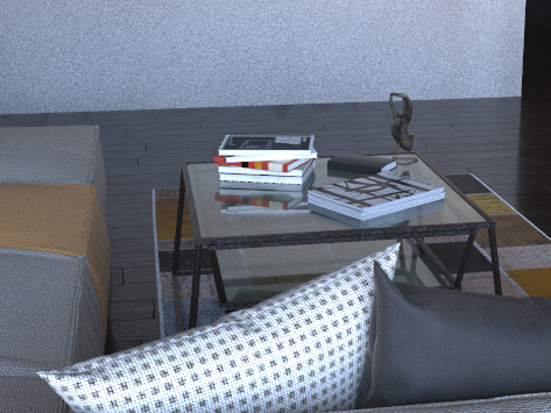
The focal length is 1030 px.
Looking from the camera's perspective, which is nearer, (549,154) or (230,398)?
(230,398)

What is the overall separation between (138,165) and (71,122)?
1.07m

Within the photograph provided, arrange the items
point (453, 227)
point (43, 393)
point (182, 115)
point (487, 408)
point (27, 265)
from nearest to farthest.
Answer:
1. point (487, 408)
2. point (43, 393)
3. point (27, 265)
4. point (453, 227)
5. point (182, 115)

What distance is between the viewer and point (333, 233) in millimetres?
2544

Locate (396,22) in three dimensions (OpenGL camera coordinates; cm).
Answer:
(72, 110, -609)

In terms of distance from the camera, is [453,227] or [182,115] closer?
[453,227]

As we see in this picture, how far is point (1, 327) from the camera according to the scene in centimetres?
206

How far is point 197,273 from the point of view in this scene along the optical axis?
8.27 ft

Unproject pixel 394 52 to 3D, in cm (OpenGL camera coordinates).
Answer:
(71, 92, -614)

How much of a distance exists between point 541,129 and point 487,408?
447 centimetres

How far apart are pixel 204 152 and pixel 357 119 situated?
1.09 meters

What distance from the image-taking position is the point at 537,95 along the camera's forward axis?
6.33 m

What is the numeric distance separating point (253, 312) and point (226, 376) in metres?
0.10

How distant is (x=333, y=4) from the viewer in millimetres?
6011

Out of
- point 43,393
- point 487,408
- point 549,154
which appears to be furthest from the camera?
point 549,154

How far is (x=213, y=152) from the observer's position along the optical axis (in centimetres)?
502

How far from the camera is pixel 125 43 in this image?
19.4ft

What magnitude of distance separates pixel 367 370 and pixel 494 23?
517 cm

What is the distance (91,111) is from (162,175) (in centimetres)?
153

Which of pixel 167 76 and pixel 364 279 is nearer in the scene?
pixel 364 279

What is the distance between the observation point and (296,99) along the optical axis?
6.15m

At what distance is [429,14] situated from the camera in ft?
20.0

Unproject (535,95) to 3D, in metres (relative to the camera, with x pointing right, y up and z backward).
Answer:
(1.62, 0.69, -6.33)
